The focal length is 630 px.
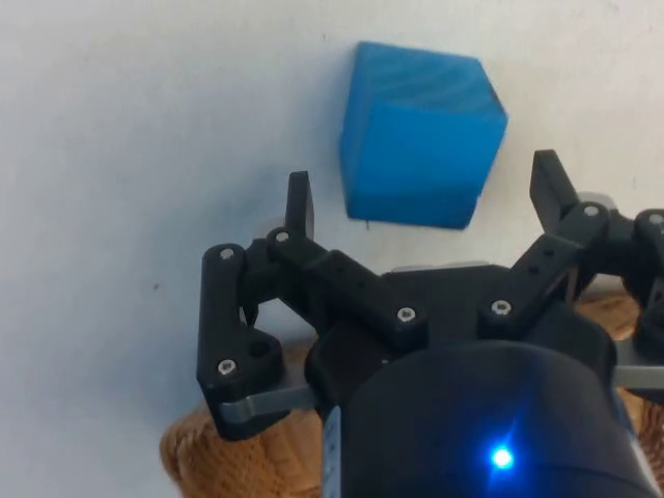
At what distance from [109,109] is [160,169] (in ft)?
0.11

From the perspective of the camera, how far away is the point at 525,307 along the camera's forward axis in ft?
0.44

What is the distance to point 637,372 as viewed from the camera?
13.8 centimetres

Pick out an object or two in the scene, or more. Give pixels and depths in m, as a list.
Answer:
- blue block (420,134): 0.201 m

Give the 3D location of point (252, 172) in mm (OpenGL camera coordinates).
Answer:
(-37, 39, -283)

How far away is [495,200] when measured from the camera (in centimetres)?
30.0

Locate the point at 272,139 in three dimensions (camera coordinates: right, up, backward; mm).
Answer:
(-27, 52, -273)

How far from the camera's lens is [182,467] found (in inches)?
12.67

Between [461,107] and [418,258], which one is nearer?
[461,107]

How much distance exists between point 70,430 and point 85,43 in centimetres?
26.2

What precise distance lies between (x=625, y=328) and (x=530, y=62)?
154 millimetres

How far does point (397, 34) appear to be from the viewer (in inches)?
9.65

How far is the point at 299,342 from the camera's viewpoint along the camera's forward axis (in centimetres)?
35.9

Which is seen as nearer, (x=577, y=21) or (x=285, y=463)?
(x=577, y=21)

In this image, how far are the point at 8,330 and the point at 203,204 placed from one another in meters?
0.14

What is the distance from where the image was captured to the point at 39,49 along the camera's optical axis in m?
0.24

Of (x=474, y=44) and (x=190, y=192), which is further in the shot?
(x=190, y=192)

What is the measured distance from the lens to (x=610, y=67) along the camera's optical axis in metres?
0.26
